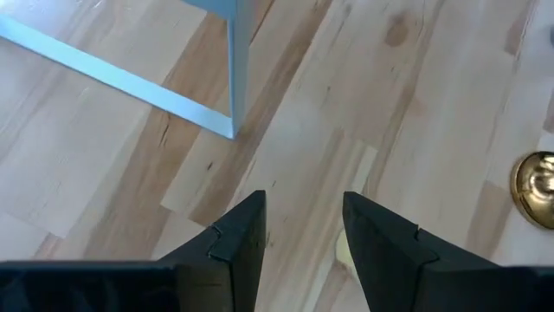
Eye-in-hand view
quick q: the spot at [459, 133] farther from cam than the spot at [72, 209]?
Yes.

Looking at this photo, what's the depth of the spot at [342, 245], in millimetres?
Around 211 mm.

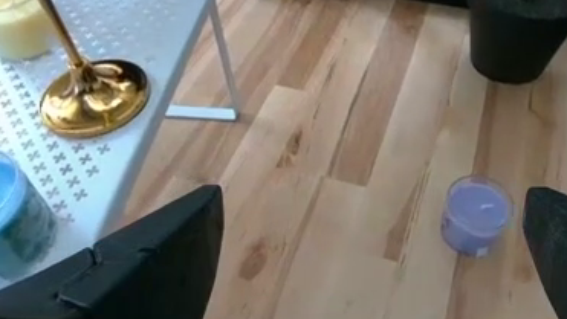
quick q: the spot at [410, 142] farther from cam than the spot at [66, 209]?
Yes.

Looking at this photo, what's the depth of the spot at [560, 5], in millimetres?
Around 464 mm.

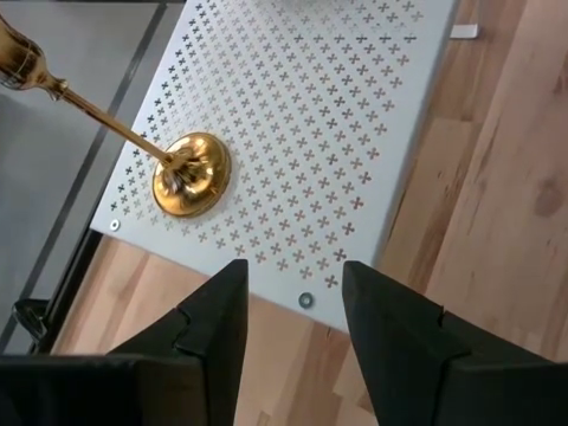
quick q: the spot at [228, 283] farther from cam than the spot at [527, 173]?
No.

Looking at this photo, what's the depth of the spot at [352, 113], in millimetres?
Around 245 mm.

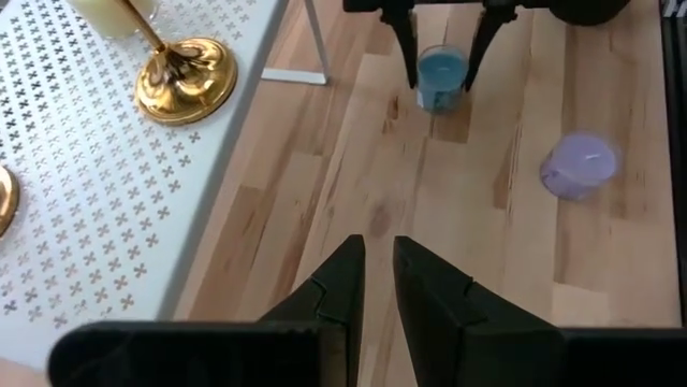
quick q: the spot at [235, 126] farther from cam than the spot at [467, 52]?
No.

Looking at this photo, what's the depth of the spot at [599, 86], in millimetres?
Around 363 mm.

